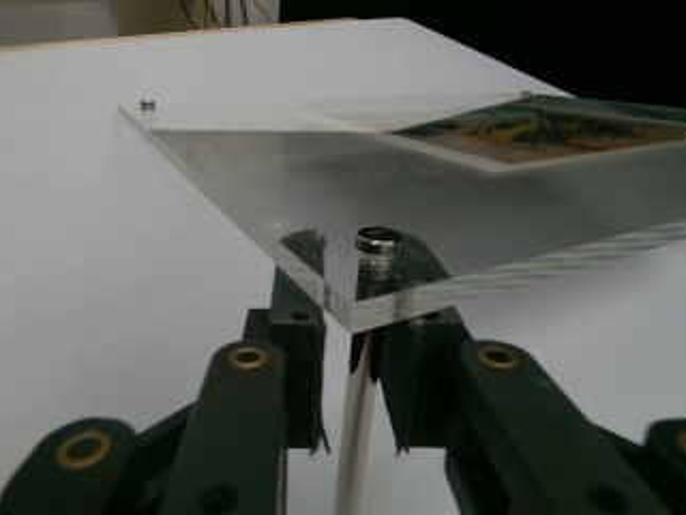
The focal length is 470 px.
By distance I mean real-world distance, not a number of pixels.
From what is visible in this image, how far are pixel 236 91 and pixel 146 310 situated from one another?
7.70 inches

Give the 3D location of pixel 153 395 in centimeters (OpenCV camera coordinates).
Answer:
(-5.9, 4.3, 14.0)

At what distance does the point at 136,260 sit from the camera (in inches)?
7.01

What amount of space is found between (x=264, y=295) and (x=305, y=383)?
10.9 centimetres

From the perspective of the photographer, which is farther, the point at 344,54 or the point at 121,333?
the point at 344,54

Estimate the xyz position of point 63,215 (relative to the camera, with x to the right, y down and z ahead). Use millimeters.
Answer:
(-119, -18, 187)

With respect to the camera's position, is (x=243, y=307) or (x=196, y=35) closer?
(x=243, y=307)

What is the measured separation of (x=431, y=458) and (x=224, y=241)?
11.7 centimetres

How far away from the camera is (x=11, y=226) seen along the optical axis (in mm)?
175

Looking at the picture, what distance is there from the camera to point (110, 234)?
7.29 inches

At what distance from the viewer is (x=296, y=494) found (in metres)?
0.129

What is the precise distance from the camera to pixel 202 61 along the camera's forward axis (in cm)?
33.3

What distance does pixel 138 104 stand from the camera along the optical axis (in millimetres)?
267

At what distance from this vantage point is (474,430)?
0.068 metres

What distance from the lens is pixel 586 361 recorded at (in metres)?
0.197

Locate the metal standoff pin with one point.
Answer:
(354, 419)

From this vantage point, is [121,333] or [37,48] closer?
[121,333]

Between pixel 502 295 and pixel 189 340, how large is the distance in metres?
0.138
